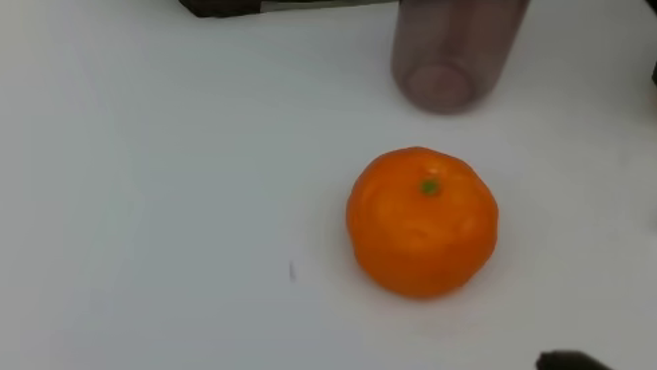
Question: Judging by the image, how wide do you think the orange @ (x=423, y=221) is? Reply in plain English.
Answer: I'd put it at 7.4 centimetres.

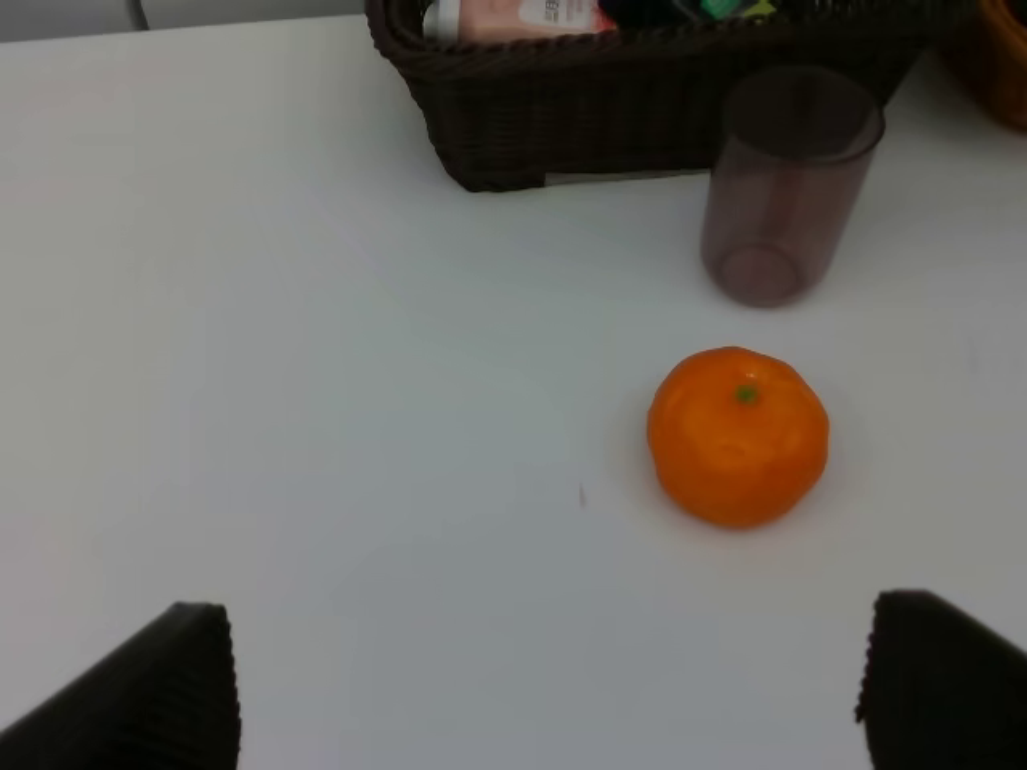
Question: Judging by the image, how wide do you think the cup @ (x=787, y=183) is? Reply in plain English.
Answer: I'd put it at 6.6 centimetres.

